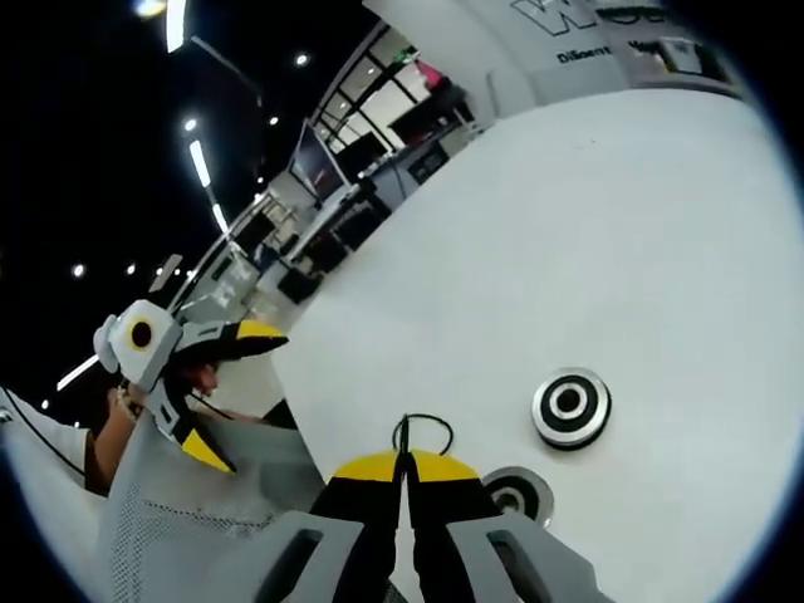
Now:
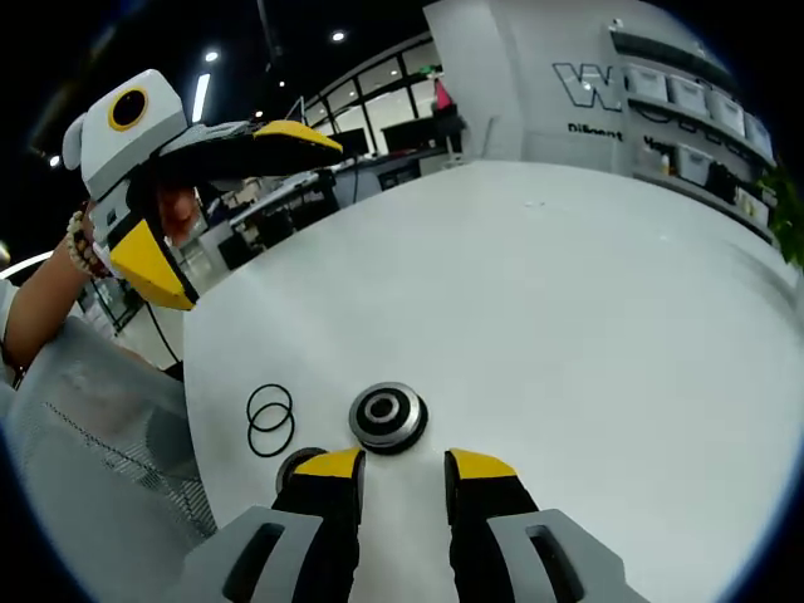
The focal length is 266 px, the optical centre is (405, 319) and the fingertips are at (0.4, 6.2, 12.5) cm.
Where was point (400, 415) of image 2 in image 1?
[590, 402]
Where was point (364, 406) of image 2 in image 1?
[549, 402]
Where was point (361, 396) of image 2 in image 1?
[539, 395]
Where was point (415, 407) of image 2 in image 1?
[601, 388]
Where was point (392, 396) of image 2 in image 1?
[576, 385]
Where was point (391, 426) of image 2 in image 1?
[585, 417]
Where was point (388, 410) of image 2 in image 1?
[576, 402]
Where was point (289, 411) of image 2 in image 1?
[451, 436]
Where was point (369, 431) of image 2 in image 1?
[564, 430]
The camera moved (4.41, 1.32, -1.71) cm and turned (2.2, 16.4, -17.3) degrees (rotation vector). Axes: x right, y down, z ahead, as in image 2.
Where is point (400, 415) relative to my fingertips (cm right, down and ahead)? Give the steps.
Same point in image 1: (590, 402)
Lens distortion: too large to triangulate
Depth by eye ≈ 13.6 cm
Right of the camera ≈ -0.3 cm
Down from the camera ≈ 5.1 cm
Offset = (right, down, depth) − fingertips = (-0.3, 5.1, 13.6) − (0.4, 6.2, 12.5) = (-0.7, -1.1, 1.1) cm
Between the fingers? maybe
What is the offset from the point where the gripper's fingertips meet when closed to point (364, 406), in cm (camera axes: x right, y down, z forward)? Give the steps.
Same point in image 1: (549, 402)
Lens distortion: too large to triangulate
Depth by eye ≈ 14.4 cm
Right of the camera ≈ -2.3 cm
Down from the camera ≈ 4.9 cm
Offset = (right, down, depth) − fingertips = (-2.3, 4.9, 14.4) − (0.4, 6.2, 12.5) = (-2.7, -1.3, 1.9) cm
Between the fingers? no
